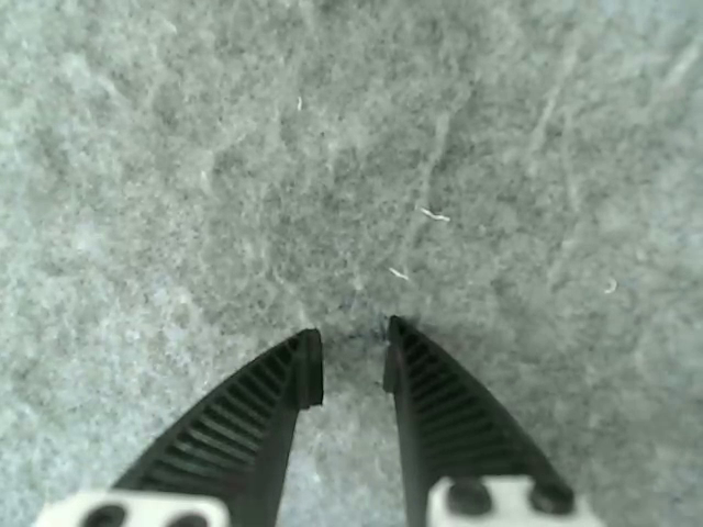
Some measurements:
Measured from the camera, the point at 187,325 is 0.122 meters away.
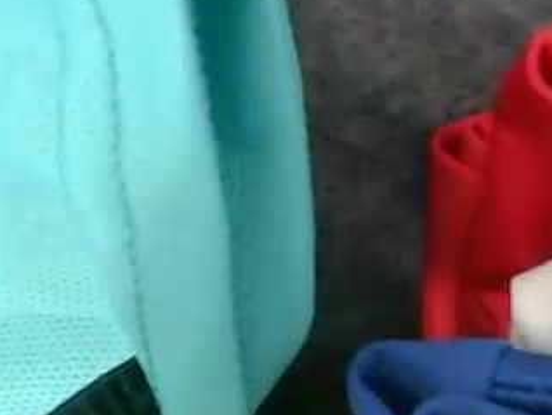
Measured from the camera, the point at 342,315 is 0.152 meters away.
